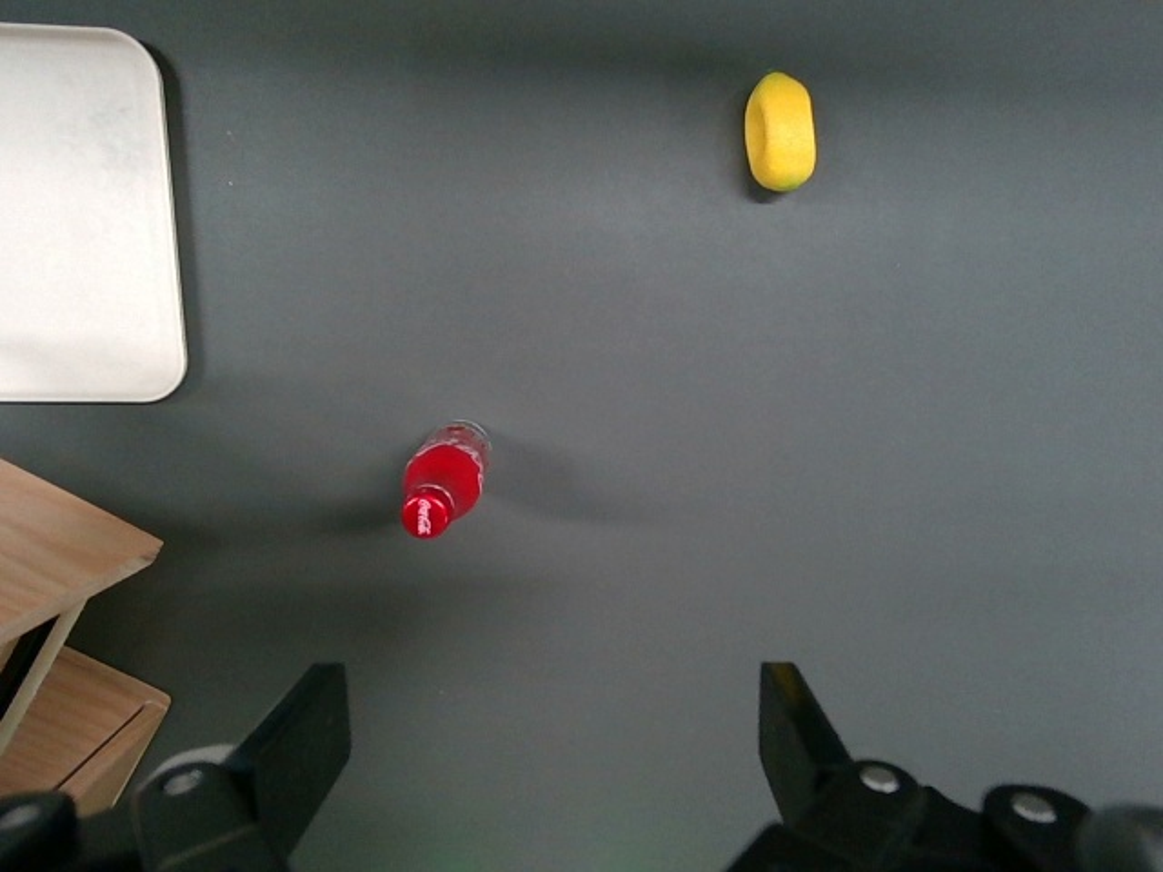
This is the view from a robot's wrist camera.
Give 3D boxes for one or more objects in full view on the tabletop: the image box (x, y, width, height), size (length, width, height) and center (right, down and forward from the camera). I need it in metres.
- red bottle: [402, 421, 89, 117]; [0.047, 0.039, 0.191]; [-0.090, 0.019, 0.488] m
- yellow object: [745, 73, 71, 120]; [0.082, 0.045, 0.050]; [0.147, -0.229, 0.530] m

